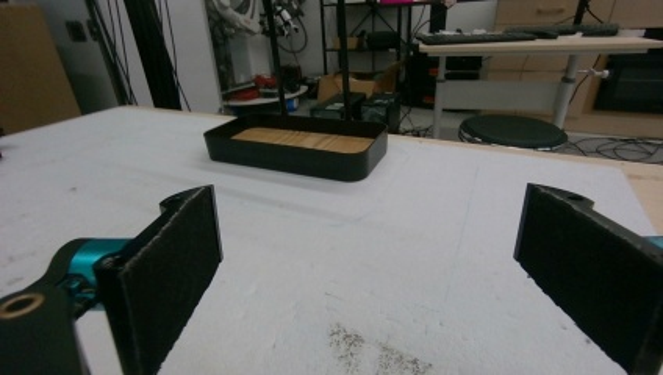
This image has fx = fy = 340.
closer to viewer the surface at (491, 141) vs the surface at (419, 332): surface at (419, 332)
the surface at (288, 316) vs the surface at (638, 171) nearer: surface at (288, 316)
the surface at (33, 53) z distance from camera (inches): 55.1
